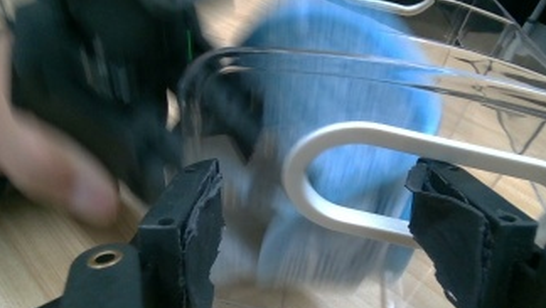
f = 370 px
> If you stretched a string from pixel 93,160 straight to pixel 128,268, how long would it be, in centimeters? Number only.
8
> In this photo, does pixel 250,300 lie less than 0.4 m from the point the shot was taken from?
yes
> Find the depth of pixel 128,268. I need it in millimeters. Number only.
63
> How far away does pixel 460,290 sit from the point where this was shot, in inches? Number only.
3
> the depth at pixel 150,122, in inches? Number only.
5
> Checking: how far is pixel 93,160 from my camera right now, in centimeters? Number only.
13
